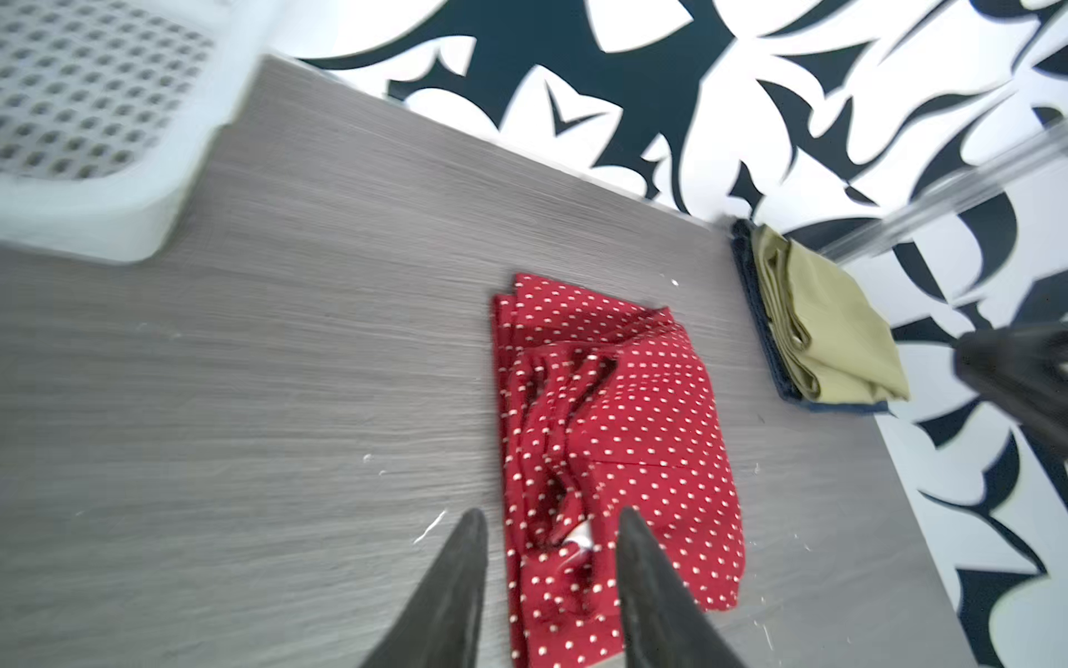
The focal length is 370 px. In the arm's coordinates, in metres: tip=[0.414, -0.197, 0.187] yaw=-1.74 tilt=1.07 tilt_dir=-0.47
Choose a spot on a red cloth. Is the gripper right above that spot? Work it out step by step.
Red cloth: at (609, 423)
Spot straight below the gripper: (406, 545)
Error right in the image ~ 0.135 m
Error up in the image ~ 0.078 m
Image right, in the arm's axes = (cos(yaw), sin(yaw)) = (cos(-1.74), sin(-1.74)) = (-0.168, -0.986)
Image up, in the arm's axes = (-sin(yaw), cos(yaw)) = (0.986, -0.168)
Move = error right * image right + error up * image up = 0.135 * (-0.168, -0.986) + 0.078 * (0.986, -0.168) = (0.054, -0.146) m
New position = tip + move = (0.414, -0.197) + (0.054, -0.146) = (0.468, -0.343) m
Distance to move = sqrt(0.054**2 + (-0.146)**2) = 0.156 m
Lined up (within 0.02 m)? 0.156 >= 0.02, so no
